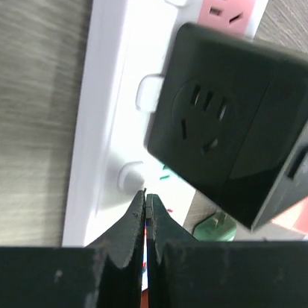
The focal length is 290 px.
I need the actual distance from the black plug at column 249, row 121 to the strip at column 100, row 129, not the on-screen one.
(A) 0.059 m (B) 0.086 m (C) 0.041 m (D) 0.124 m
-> A
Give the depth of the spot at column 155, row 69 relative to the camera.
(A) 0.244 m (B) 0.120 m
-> B
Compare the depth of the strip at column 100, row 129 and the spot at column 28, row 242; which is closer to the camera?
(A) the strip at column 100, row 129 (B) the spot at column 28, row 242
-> A
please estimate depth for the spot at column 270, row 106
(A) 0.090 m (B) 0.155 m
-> A
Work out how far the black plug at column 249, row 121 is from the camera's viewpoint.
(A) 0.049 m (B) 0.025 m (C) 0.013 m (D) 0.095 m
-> D
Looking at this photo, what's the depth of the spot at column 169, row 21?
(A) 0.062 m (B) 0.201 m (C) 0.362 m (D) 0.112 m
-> D
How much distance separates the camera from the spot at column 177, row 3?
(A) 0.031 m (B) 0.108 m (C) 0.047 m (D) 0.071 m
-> B
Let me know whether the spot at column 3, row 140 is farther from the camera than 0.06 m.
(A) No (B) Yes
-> B
